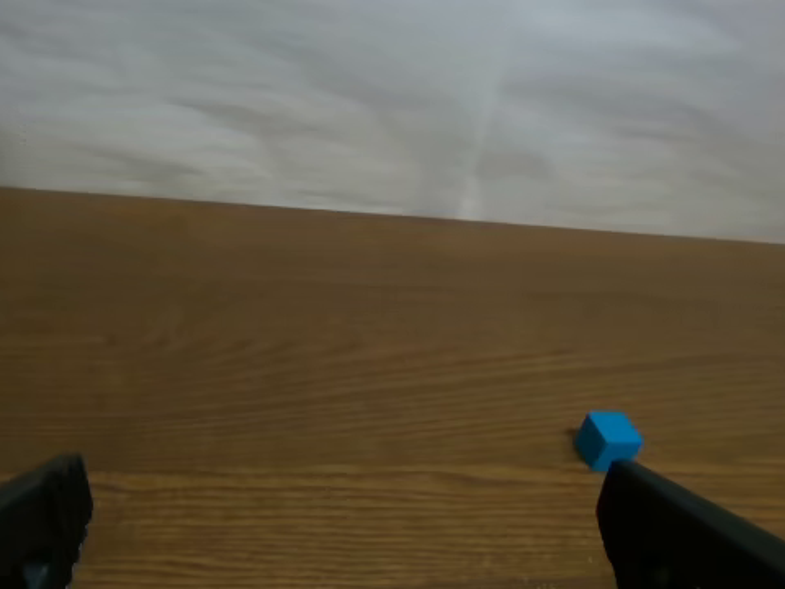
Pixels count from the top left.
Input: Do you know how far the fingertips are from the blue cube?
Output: That's about 30.0 cm.
